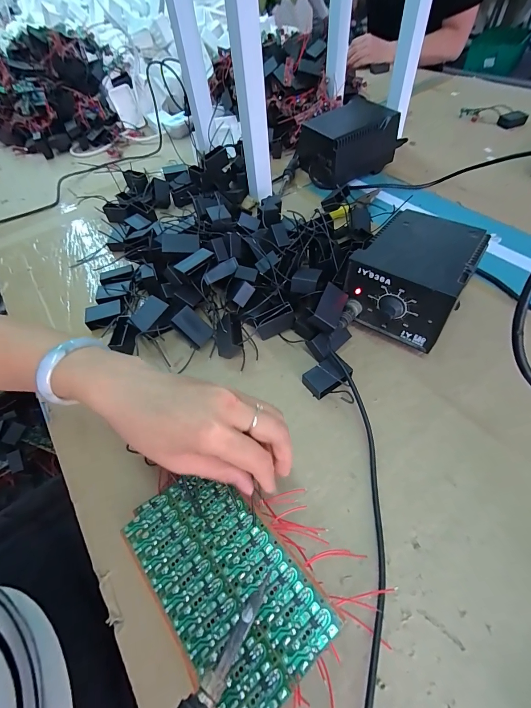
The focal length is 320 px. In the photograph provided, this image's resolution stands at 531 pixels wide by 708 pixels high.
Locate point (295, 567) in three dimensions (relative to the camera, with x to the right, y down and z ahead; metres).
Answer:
(0.022, 0.159, 0.237)

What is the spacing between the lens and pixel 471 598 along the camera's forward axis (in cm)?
23.7

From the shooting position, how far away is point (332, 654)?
0.225m

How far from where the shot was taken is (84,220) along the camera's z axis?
58.6 centimetres

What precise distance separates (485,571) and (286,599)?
15.7cm

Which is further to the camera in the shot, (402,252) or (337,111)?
(337,111)

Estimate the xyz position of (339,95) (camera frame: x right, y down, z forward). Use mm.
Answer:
(156, -548, 675)

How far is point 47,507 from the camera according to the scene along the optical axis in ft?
2.227

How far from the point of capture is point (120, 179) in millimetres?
677

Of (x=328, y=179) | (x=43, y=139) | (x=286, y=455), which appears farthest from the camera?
(x=43, y=139)

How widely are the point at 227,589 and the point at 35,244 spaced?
61.3cm

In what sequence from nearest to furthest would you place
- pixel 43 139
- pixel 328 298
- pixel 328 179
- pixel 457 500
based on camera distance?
pixel 457 500 → pixel 328 298 → pixel 328 179 → pixel 43 139

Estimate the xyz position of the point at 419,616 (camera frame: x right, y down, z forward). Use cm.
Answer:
(11.3, 19.3, 23.4)

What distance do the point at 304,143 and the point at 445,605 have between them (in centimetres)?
70.0

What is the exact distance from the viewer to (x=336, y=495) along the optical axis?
0.287 m

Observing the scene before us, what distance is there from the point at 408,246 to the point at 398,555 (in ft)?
0.972

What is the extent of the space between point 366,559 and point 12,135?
3.849 feet

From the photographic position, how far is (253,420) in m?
0.220

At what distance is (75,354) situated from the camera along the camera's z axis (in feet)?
0.821

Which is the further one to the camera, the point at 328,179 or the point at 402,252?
the point at 328,179

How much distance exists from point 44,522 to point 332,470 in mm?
676

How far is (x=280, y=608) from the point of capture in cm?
22.3

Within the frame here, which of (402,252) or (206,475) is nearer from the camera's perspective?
(206,475)
